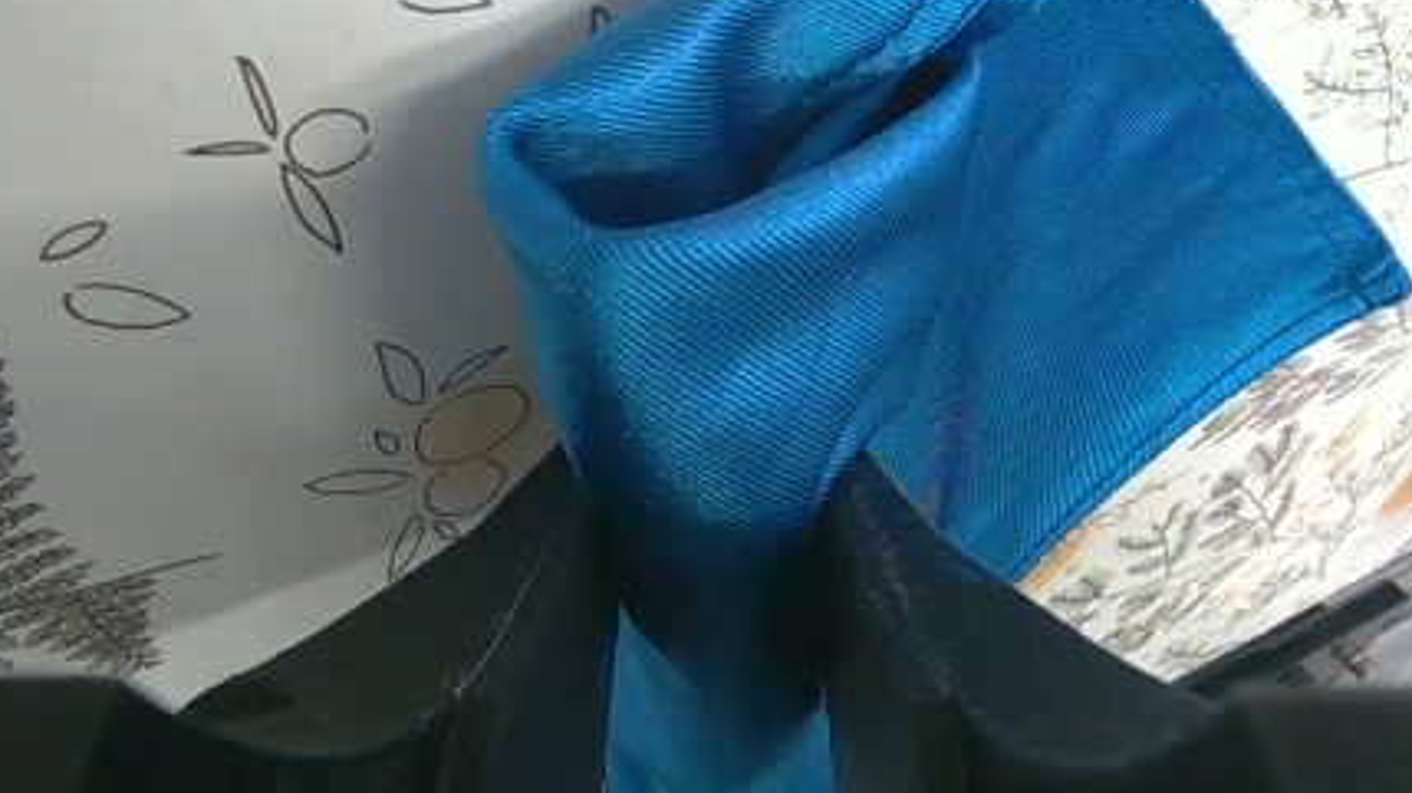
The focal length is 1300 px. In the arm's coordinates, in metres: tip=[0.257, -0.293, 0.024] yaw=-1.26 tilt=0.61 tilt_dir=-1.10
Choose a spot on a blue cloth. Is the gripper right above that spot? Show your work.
Blue cloth: at (929, 185)
Going straight down, the gripper lands at: (672, 413)
Gap right in the picture ≈ 0.017 m
Gap up in the picture ≈ 0.041 m
Picture right, in the arm's axes = (cos(yaw), sin(yaw)) = (cos(-1.26), sin(-1.26)) = (0.306, -0.952)
Picture up, in the arm's axes = (-sin(yaw), cos(yaw)) = (0.952, 0.306)
Move = gap right × picture right + gap up × picture up = 0.017 × (0.306, -0.952) + 0.041 × (0.952, 0.306) = (0.044, -0.004) m
Target = tip + move = (0.257, -0.293) + (0.044, -0.004) = (0.301, -0.297) m
Length of the move = √(0.044² + (-0.004)²) = 0.044 m
Lined up (within 0.02 m)? 0.044 ≥ 0.02, so no
